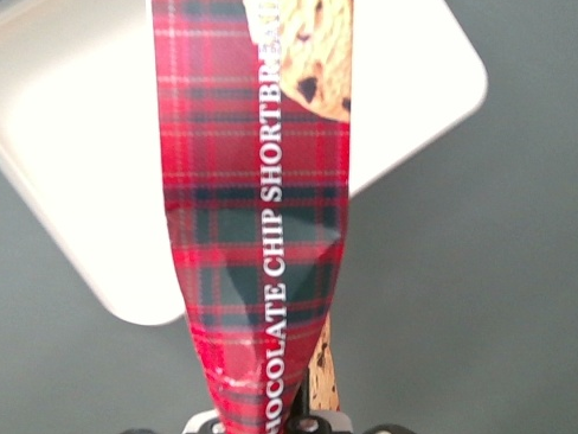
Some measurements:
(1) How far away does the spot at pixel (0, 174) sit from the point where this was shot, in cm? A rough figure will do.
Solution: 36
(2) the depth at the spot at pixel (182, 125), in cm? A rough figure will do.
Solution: 9
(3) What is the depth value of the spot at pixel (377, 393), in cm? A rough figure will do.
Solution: 40
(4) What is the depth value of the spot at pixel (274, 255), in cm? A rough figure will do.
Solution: 9
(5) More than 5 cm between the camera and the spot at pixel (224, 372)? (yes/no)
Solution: Yes
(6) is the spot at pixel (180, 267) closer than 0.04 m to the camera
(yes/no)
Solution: No
